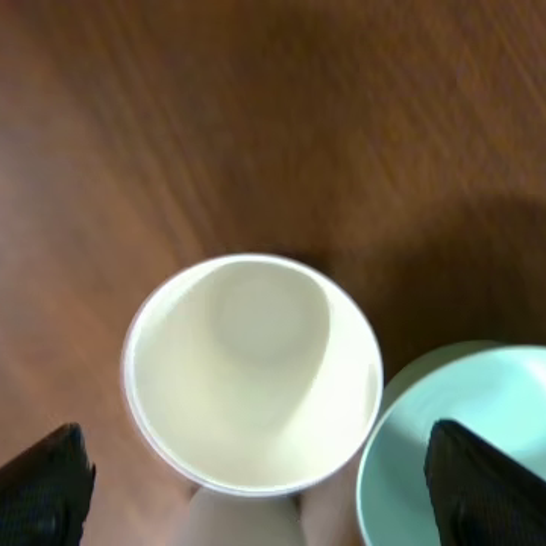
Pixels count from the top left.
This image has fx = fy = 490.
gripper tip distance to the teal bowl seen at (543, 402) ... 19.3 cm
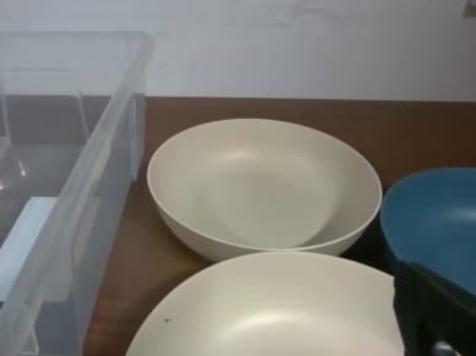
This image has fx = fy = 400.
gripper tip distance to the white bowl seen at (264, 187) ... 32.6 cm
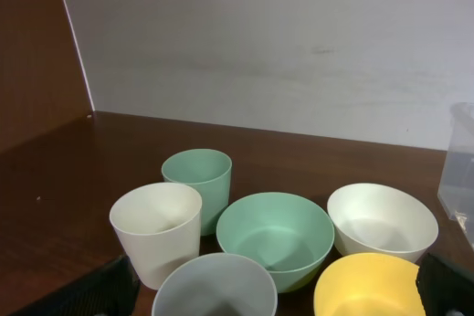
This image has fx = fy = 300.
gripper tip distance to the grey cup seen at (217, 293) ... 15.5 cm
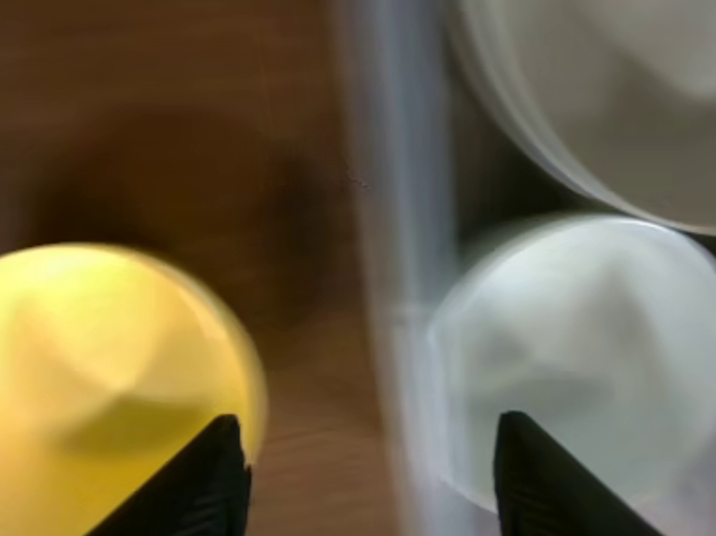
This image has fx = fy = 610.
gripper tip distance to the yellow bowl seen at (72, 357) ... 19.6 cm
